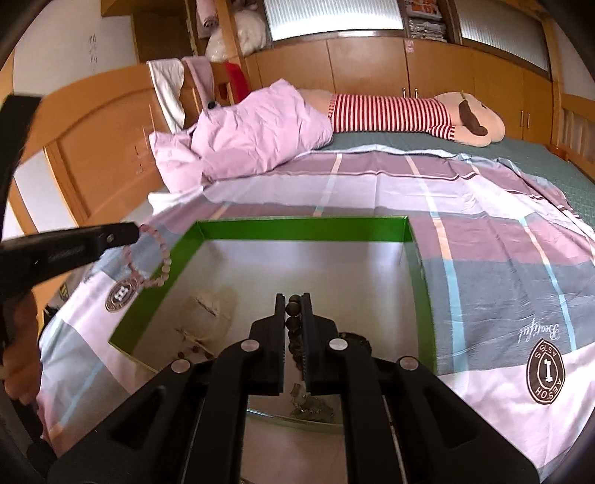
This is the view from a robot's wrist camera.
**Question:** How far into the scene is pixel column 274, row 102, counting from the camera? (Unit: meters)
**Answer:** 0.630

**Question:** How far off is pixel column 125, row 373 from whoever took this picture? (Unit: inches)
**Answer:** 7.6

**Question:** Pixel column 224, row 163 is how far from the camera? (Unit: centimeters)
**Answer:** 53.2

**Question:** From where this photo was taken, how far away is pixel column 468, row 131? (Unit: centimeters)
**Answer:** 58.8

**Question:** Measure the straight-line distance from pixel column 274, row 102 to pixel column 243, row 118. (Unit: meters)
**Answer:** 0.123

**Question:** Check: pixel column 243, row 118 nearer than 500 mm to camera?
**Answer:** No

